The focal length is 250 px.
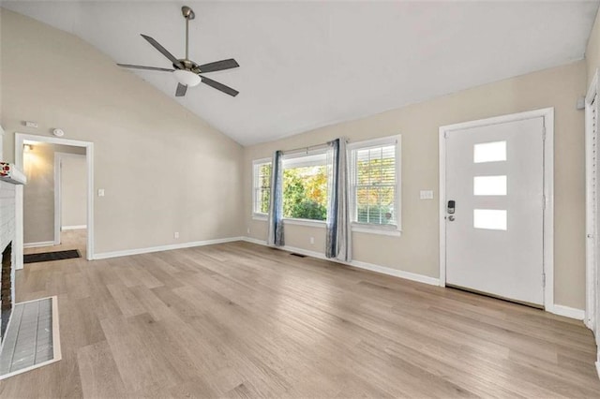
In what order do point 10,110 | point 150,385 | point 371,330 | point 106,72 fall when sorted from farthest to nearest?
1. point 106,72
2. point 10,110
3. point 371,330
4. point 150,385

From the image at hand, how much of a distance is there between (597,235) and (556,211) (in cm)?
91

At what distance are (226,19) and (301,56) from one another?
1.05 m

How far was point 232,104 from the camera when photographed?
509 centimetres

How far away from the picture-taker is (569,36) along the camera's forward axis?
91.9 inches

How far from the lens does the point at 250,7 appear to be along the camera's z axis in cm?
296

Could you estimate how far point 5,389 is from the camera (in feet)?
5.05

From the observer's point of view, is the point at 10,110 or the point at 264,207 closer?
the point at 10,110

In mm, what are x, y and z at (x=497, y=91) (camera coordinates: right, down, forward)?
(2311, -1268, 2963)

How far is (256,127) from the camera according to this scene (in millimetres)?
5719

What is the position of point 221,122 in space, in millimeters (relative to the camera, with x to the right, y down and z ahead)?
(-1841, -1819, 5949)

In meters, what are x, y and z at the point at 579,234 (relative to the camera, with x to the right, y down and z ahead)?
(2.75, 0.35, 2.49)

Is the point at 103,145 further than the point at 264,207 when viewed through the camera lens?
No

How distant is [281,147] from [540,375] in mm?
5151

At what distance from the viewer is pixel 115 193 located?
4.96m

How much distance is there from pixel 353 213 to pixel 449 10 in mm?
2909

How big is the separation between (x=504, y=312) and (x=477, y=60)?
2.70 meters

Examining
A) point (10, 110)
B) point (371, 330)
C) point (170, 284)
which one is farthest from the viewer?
point (10, 110)

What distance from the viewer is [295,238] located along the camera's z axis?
217 inches

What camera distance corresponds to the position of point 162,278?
3.63 meters

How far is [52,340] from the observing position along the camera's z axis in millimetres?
2064

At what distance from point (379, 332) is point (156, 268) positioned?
3619 millimetres

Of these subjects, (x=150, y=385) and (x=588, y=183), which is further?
(x=588, y=183)
